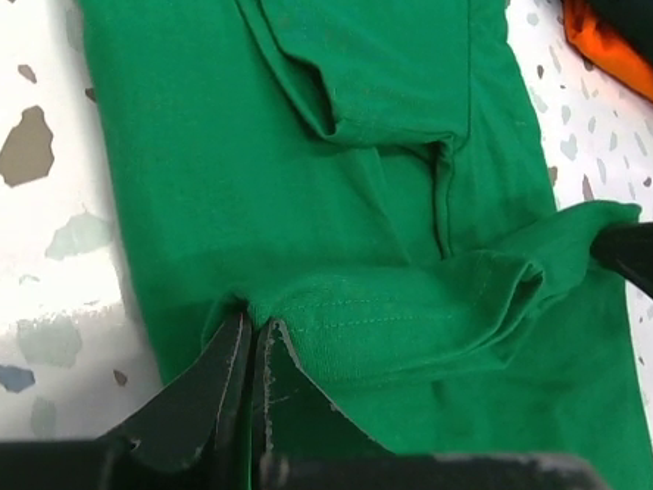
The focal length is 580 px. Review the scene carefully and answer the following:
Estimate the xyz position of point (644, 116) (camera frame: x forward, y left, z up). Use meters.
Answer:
(0.431, -0.232, 0.094)

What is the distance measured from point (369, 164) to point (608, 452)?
17.0 cm

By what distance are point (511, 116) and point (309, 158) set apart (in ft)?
0.427

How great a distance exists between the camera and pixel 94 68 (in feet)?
0.555

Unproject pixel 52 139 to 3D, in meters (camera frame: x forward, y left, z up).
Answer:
(0.161, 0.080, 0.031)

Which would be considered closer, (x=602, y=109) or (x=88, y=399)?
(x=88, y=399)

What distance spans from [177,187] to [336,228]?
0.196 feet

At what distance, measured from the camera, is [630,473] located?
273mm

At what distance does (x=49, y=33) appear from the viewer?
16.6 centimetres

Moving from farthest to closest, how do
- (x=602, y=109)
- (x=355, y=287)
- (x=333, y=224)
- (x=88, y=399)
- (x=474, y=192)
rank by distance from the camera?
(x=602, y=109)
(x=474, y=192)
(x=333, y=224)
(x=355, y=287)
(x=88, y=399)

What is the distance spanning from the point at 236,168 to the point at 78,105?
0.052 m

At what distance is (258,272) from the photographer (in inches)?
7.17

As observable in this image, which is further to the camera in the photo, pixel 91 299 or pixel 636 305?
pixel 636 305

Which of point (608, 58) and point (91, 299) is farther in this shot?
point (608, 58)

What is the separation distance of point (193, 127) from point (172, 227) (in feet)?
0.114

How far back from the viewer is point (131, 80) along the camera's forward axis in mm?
172

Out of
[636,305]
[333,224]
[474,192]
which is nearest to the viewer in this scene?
[333,224]

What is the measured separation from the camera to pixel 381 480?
33 millimetres

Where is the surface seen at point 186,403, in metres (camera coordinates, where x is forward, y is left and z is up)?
(0.088, 0.022, -0.025)

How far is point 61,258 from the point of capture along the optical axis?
0.514 ft

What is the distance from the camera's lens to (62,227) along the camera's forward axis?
159mm

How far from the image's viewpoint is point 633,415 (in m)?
0.281

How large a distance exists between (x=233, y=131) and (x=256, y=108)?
0.56 inches
